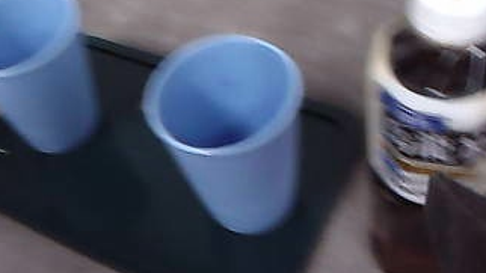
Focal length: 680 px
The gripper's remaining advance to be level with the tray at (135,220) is 27 cm.
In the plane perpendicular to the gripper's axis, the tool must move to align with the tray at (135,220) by 3 cm left and 20 cm down.
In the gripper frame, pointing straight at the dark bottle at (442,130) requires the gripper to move down.
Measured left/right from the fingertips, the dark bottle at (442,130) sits 10 cm right.
